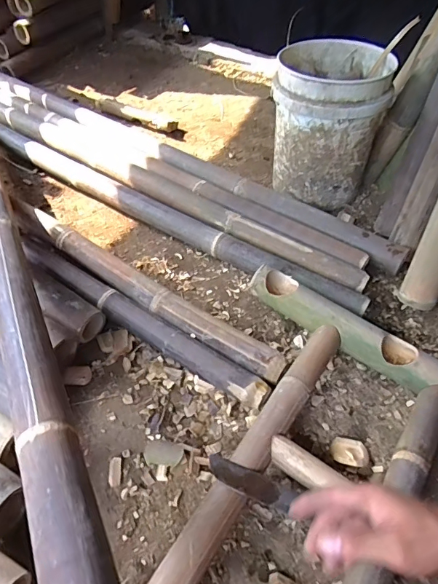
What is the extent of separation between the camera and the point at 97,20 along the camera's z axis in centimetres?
178.4

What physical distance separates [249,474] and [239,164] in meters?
1.015

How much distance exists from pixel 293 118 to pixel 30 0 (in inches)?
44.58

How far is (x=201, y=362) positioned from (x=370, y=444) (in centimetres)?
34.7

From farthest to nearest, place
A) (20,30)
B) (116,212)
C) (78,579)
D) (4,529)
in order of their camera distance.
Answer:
(20,30) → (116,212) → (4,529) → (78,579)

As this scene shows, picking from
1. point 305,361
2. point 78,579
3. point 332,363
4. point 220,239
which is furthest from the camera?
point 220,239

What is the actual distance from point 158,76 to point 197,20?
0.543m

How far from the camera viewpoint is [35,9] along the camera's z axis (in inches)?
60.48

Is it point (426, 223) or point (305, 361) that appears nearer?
point (305, 361)

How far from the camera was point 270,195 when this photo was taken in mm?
1158

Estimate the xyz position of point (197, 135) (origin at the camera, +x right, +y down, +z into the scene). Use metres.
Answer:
(-0.075, -0.545, 1.492)

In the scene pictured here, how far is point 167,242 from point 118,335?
32.5 cm

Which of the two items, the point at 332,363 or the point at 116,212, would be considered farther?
the point at 116,212

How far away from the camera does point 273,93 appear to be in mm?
1090

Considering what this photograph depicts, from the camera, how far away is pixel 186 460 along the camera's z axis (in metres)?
0.752

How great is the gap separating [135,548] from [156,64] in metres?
1.763

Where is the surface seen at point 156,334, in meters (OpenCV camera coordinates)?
(-0.124, 0.085, 0.854)

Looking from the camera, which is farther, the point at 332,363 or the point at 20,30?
the point at 20,30

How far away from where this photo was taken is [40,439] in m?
0.509

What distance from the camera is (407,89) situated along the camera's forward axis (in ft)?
3.541

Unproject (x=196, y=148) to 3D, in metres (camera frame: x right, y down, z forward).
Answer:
(-0.075, -0.485, 1.448)

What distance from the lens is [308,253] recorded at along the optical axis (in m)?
1.026

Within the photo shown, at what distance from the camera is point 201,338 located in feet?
2.846
